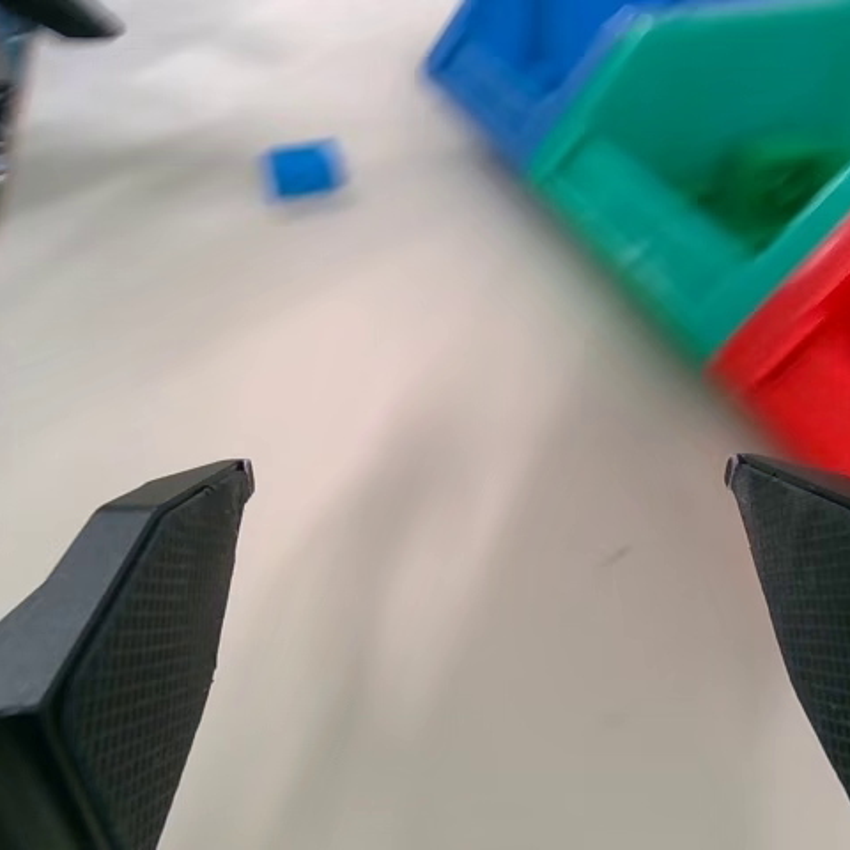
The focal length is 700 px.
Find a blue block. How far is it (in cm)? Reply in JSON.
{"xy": [300, 169], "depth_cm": 30.0}
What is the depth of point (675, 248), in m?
0.210
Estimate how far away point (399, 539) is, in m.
0.193
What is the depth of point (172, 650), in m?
0.072
